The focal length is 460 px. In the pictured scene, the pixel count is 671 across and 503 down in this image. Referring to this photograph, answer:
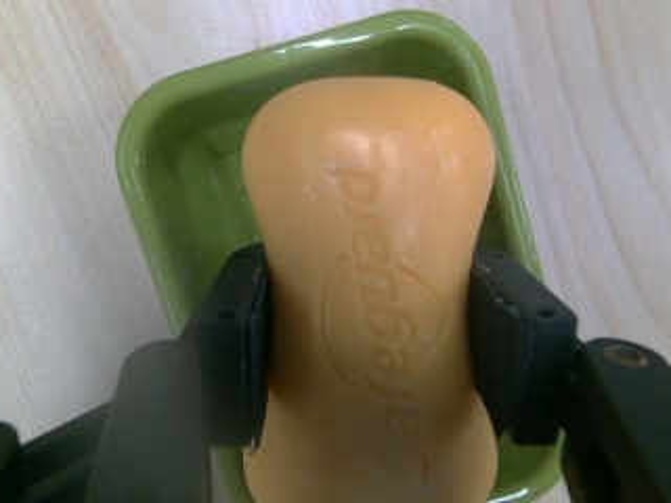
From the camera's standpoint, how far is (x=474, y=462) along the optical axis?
8.7 cm

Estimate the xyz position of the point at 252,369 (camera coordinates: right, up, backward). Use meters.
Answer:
(-0.013, -0.019, -0.072)

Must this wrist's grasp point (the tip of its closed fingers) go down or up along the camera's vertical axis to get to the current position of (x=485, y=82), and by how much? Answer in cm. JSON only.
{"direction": "up", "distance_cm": 4.6}

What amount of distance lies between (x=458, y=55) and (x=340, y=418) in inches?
3.32

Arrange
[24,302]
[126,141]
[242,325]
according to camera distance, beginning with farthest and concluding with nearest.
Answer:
[24,302] > [126,141] > [242,325]

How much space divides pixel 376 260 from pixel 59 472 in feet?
0.180

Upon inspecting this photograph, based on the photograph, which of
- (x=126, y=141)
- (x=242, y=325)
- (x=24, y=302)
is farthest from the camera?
(x=24, y=302)

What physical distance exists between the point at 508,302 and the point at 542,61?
10.5cm

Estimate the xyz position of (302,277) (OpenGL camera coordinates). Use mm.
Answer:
(-6, -5, -81)

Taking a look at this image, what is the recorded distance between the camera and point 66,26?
13.5 cm

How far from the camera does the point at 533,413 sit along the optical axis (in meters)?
0.073

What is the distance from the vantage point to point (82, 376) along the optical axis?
0.143 meters

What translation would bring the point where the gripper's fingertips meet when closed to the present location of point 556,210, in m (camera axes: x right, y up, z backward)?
(0.066, 0.020, -0.038)

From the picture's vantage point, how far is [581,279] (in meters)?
0.153

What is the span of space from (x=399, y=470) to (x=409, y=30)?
0.094 metres

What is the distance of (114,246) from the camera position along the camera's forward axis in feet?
0.460

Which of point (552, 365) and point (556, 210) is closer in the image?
point (552, 365)

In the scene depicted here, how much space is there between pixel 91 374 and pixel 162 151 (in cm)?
7.9

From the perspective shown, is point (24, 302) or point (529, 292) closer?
point (529, 292)

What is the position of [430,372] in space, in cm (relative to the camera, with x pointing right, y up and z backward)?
(1.7, -2.1, -8.1)

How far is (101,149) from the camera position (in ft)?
0.452

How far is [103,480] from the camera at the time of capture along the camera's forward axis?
4.7 cm

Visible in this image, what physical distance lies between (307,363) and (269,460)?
0.078 feet

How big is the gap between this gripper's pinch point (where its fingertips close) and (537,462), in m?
0.064

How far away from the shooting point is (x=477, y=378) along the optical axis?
8.6 cm

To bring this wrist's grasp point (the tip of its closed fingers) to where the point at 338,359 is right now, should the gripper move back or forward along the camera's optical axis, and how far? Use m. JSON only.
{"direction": "back", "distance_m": 0.032}

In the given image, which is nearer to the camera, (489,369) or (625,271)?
(489,369)
